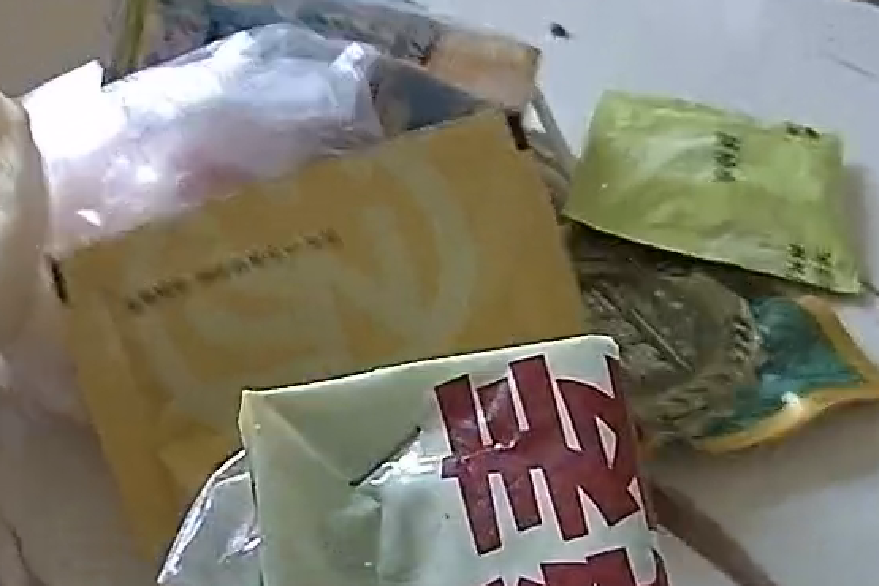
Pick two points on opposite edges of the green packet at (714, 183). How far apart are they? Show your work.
Physical span ≈ 7.5 cm
Endpoints: (583, 151), (846, 216)
Span in pixels = √((846 − 583)² + (216 − 151)²) = 271 px
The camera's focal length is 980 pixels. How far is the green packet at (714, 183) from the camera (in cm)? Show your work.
Depth = focal length × physical span / span in pixels = 980 × 7.5 / 271 = 27.1 cm
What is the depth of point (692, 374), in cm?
20.8
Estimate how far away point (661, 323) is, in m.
0.221
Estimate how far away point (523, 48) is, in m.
0.269
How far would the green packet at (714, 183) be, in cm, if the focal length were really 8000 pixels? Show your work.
Depth = focal length × physical span / span in pixels = 8000 × 7.5 / 271 = 221.4 cm
